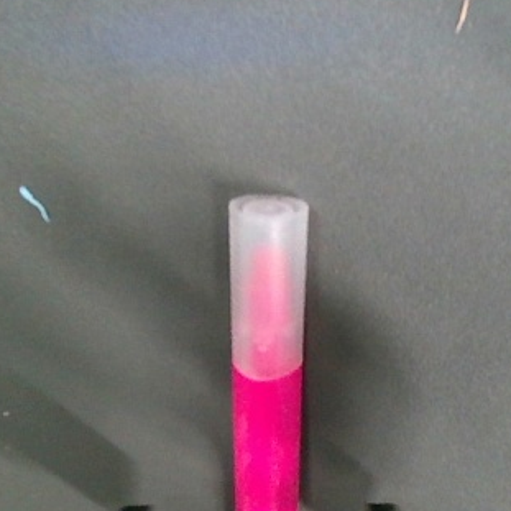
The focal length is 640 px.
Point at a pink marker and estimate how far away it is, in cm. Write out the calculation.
Position in the image: (268, 449)
Endpoints: (234, 433), (303, 433)
Size in the image = 303 - 234 = 69 px
Actual size ~ 1.6 cm
Distance = focal length * actual size / size in the image = 640 * 1.6 / 69 = 14.8 cm
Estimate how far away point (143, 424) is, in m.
0.159
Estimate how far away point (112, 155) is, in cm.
13.0
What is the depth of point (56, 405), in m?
0.159
